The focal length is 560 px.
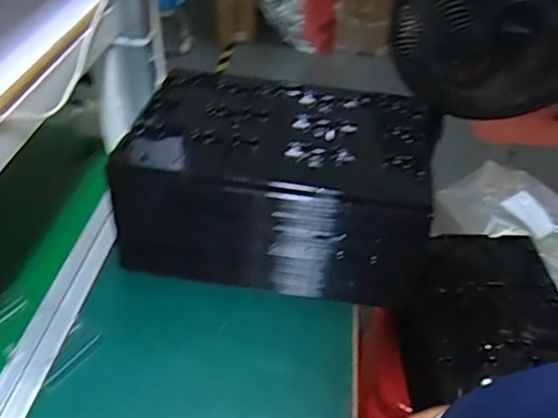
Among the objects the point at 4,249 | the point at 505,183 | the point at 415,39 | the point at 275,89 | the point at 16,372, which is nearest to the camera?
the point at 16,372

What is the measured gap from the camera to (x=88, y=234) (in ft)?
2.061

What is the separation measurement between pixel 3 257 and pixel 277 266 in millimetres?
542

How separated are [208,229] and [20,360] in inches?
8.73

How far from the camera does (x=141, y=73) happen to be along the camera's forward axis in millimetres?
769

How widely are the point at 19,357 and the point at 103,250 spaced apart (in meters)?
0.136

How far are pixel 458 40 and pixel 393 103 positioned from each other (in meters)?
0.193

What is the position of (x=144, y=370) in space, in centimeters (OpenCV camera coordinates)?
(-13.3, 16.1, 55.5)

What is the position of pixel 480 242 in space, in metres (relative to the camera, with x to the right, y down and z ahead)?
(0.338, 0.056, 0.924)

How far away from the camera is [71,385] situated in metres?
0.527

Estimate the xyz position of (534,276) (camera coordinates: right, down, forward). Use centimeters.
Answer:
(40.4, 10.7, 87.0)

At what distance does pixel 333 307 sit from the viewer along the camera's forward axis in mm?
626

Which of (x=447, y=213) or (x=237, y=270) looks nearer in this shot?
(x=237, y=270)

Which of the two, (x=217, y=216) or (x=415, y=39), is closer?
(x=217, y=216)

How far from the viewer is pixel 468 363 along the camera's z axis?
0.751 metres

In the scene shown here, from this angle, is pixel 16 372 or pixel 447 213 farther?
pixel 447 213

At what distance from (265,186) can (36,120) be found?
23.0 centimetres

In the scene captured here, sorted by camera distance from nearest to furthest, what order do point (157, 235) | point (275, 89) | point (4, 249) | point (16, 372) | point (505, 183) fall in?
1. point (16, 372)
2. point (157, 235)
3. point (275, 89)
4. point (4, 249)
5. point (505, 183)

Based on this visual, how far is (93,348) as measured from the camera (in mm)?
559

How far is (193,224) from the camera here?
0.604 meters

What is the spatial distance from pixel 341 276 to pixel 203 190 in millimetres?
177

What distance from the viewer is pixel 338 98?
709 mm

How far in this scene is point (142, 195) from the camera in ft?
1.934
